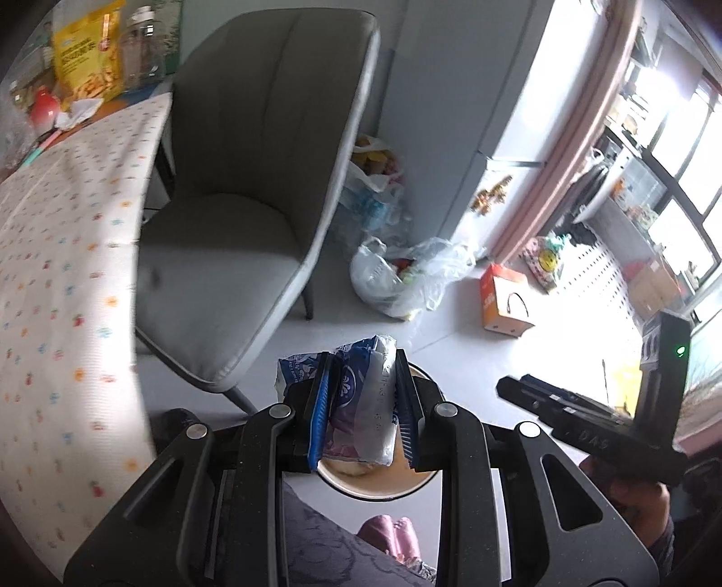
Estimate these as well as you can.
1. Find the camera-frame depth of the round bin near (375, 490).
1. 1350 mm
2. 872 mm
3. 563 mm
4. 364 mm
4. 364 mm
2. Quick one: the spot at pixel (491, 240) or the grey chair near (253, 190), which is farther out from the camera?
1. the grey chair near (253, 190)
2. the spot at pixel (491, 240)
2. the spot at pixel (491, 240)
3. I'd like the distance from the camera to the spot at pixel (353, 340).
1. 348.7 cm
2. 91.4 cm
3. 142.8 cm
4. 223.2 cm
2. 91.4 cm
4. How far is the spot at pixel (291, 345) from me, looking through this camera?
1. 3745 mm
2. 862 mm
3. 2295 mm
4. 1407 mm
2. 862 mm
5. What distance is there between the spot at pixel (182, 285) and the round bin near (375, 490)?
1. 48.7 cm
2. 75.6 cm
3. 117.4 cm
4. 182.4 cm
1. 48.7 cm
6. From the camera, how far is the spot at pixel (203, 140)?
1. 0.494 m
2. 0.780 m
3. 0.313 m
1. 0.494 m
